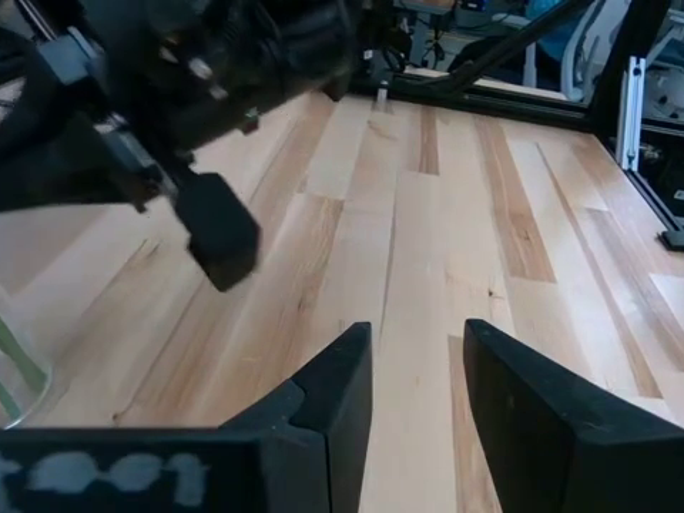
### How far is the point at (134, 312) from me, looking through this camera in centimetres?
It's about 28.5cm away.

### Estimate the distance that separates the point at (669, 177) and the point at (545, 185). Use centimetres.
Roughly 30.8cm.

### Compute the depth of the point at (669, 177) in camera coordinates. Use centimetres.
Estimated at 63.7cm.

### Which of these is closer to the viewer: the point at (594, 257) or the point at (545, 185)?
The point at (594, 257) sits closer.

